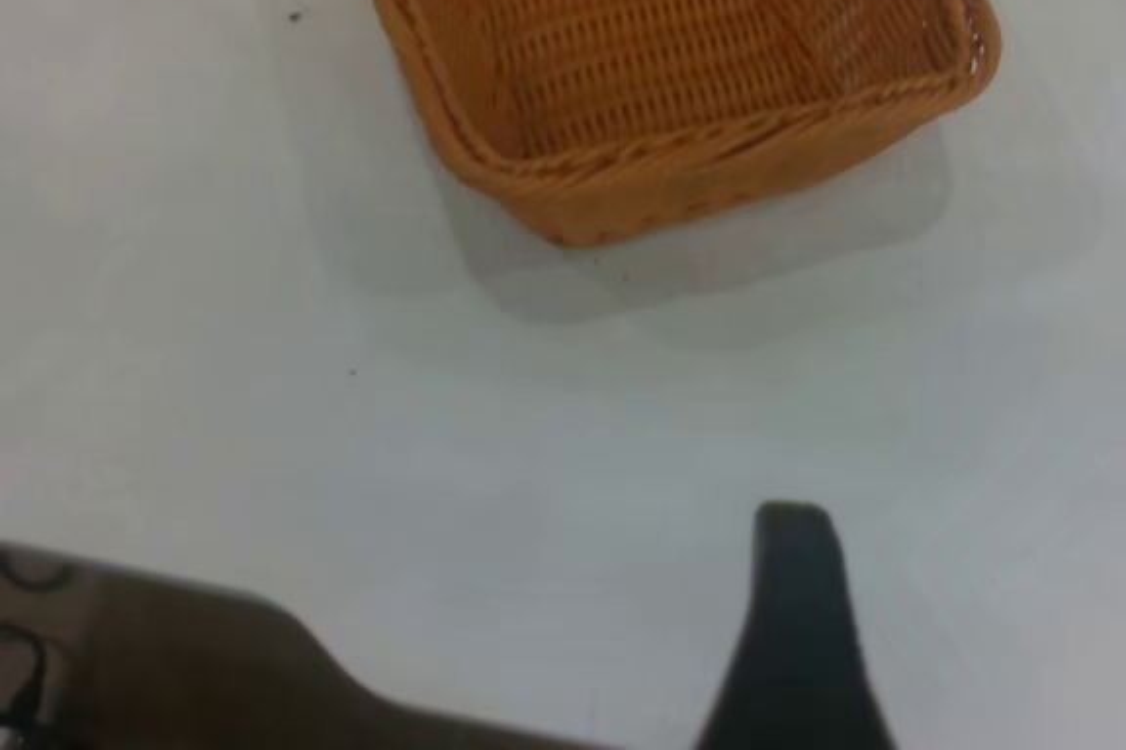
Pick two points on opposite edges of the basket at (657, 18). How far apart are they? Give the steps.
Physical span ≈ 21.1 cm
Opposite edges: (386, 29), (996, 29)
Apparent span = 996 − 386 = 610 px
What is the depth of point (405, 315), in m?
0.465
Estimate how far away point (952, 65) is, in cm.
41.6
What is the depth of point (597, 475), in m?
0.438
